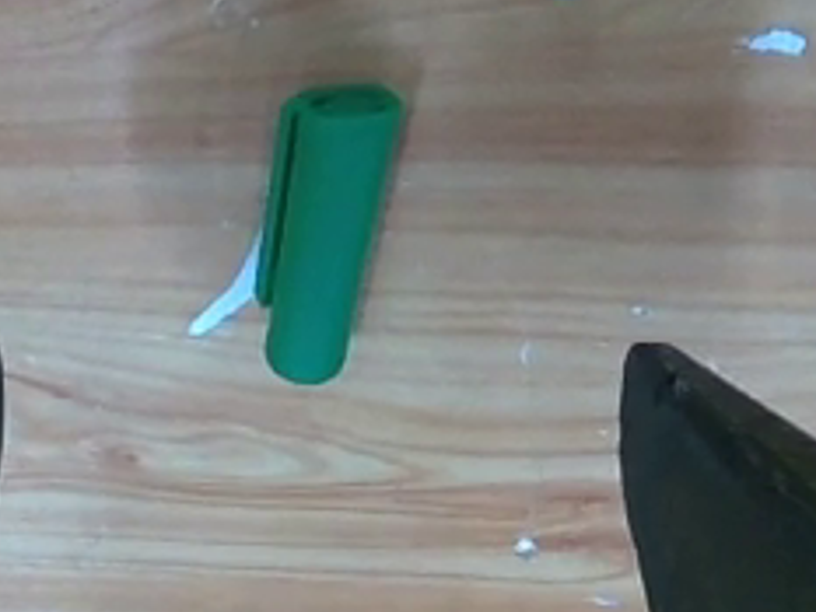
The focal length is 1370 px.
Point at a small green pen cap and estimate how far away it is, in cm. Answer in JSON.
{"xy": [341, 131], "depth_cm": 16.1}
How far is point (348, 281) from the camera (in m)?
0.173
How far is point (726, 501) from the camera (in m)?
0.113
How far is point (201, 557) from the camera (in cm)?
21.4
